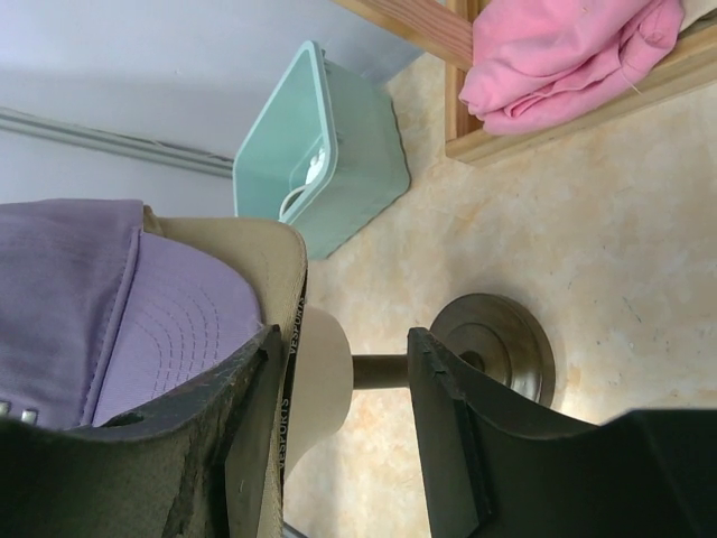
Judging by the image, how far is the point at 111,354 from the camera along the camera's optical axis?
0.178 meters

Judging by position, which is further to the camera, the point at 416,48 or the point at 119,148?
the point at 119,148

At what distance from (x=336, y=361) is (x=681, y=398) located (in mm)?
256

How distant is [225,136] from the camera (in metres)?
0.905

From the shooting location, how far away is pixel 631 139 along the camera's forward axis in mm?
363

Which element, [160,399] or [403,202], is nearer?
[160,399]

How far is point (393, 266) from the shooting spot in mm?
602

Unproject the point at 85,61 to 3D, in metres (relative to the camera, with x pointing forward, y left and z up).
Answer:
(0.663, 0.417, 0.324)

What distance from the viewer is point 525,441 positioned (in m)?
0.052

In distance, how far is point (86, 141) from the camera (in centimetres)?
83.9

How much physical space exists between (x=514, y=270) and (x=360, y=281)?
0.270 meters

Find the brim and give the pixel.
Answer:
(168,325)

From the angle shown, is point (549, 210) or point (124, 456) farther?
point (549, 210)

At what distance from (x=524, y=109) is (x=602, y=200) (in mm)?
104

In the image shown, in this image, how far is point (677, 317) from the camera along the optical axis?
0.325m

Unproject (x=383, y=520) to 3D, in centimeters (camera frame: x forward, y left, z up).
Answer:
(57.0, -3.3, -32.5)

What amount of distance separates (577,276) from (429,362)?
1.098 ft

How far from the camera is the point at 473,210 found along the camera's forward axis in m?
0.497
